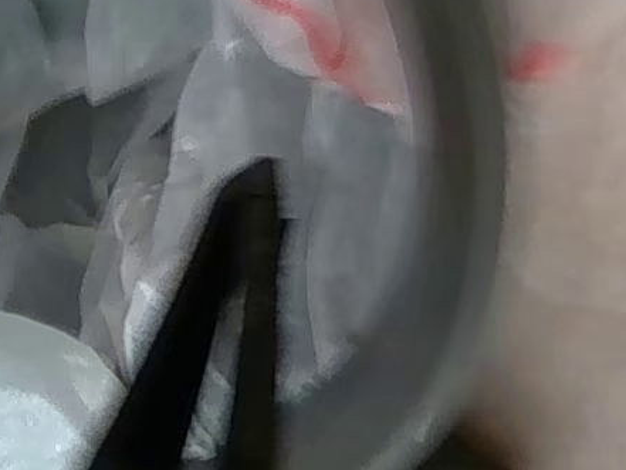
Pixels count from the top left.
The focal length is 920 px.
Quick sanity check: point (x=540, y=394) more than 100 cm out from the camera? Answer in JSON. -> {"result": false}
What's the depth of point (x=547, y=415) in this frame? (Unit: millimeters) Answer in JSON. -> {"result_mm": 627}
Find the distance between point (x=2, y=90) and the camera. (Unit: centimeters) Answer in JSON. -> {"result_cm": 24.6}
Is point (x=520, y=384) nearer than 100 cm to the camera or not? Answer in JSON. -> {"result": true}
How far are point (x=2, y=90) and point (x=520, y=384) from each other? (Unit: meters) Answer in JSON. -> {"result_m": 0.442}
